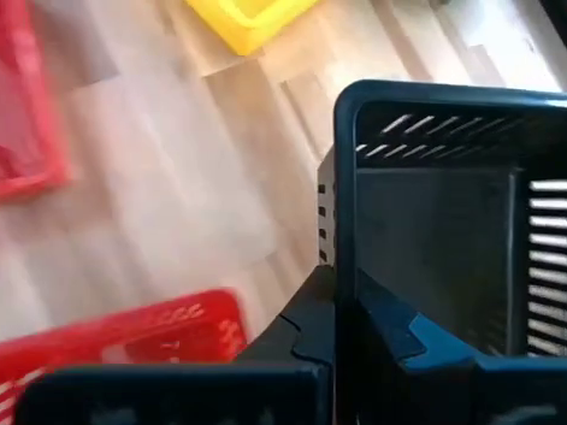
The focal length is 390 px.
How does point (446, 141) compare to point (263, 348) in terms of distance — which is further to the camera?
point (446, 141)

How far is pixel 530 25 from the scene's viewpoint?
0.305 metres

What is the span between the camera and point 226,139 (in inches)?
9.68

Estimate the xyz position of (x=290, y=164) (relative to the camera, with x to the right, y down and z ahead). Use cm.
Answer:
(0.5, -3.1, 25.0)

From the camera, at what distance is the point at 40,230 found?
0.713 ft

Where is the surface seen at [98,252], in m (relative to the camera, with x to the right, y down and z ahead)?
(-0.103, 0.022, 0.221)

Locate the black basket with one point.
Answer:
(331, 232)

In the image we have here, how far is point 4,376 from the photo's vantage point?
0.171m

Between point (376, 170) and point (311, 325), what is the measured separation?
0.375 feet

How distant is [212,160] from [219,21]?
0.083 meters

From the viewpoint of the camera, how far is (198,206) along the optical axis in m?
0.235

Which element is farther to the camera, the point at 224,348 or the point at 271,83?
the point at 271,83

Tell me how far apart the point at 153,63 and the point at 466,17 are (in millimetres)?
235

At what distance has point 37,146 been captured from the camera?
0.224 metres

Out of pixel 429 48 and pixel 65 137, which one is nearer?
pixel 65 137

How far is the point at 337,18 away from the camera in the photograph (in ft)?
0.903

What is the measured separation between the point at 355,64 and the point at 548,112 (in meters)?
0.192

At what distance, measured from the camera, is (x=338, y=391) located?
8.3 cm
